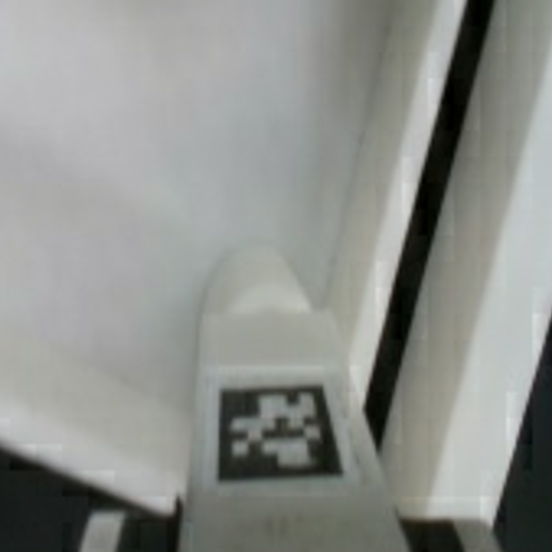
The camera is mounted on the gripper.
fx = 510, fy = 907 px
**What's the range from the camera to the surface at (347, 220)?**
Approximately 0.152 meters

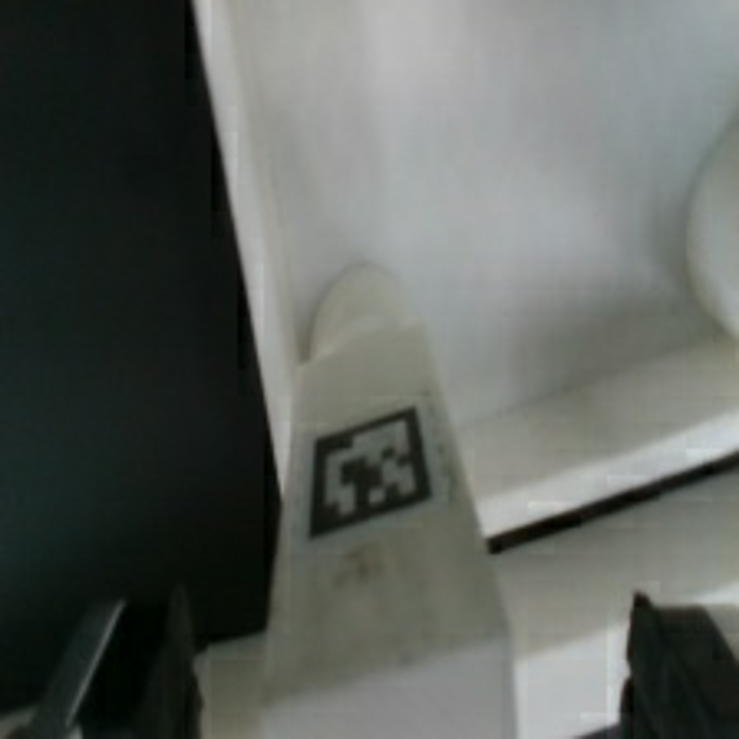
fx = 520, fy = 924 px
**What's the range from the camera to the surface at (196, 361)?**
Approximately 0.155 meters

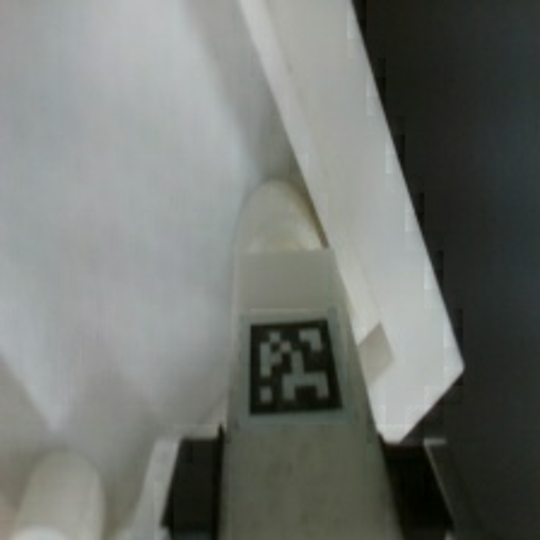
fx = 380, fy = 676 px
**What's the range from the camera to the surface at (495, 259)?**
Approximately 0.174 meters

